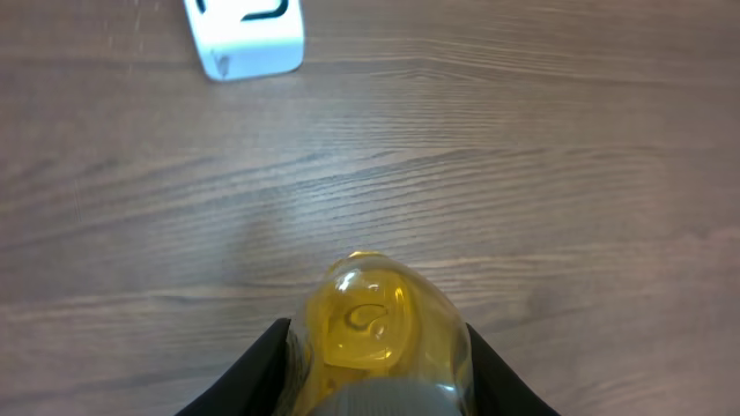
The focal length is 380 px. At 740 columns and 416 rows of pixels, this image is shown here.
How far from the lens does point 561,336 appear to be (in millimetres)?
439

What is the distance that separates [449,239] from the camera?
1.343 ft

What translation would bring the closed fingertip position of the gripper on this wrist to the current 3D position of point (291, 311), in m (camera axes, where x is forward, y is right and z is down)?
(0.267, -0.075, 0.065)

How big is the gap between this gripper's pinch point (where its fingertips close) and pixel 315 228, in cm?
28.3

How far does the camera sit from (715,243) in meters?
0.511

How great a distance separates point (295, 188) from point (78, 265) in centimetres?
19.7

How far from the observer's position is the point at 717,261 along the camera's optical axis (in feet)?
1.671

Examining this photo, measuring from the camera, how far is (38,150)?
0.317m

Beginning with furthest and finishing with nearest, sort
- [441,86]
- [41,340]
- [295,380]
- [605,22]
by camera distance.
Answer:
[605,22] > [441,86] > [41,340] > [295,380]

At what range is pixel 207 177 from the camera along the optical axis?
35.0 centimetres

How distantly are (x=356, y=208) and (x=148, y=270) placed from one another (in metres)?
0.199

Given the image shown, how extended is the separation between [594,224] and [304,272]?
0.355 metres

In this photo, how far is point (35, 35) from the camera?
1.053 feet

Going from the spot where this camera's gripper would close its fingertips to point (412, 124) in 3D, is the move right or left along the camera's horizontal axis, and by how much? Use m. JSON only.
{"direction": "right", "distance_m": 0.045}

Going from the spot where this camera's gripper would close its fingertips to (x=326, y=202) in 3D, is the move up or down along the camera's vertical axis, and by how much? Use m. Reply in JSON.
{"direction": "up", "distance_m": 0.040}

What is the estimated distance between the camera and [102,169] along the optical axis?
328 millimetres

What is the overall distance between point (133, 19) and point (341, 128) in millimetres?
214

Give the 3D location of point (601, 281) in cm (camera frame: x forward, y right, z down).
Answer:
(45.8, 28.4, 8.9)

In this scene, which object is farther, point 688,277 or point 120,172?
point 688,277

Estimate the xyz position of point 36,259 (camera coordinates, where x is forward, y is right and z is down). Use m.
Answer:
(0.312, -0.281, 0.042)

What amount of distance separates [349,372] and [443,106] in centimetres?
37.8

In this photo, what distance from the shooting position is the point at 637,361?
465mm

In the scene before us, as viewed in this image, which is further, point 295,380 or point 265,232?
point 265,232

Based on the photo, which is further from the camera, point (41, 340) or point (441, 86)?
point (441, 86)

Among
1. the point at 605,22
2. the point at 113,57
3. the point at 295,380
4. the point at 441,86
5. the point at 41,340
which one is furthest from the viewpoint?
the point at 605,22

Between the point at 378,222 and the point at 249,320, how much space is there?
157 millimetres

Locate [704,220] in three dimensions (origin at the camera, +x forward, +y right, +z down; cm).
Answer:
(50.8, 45.6, 1.5)
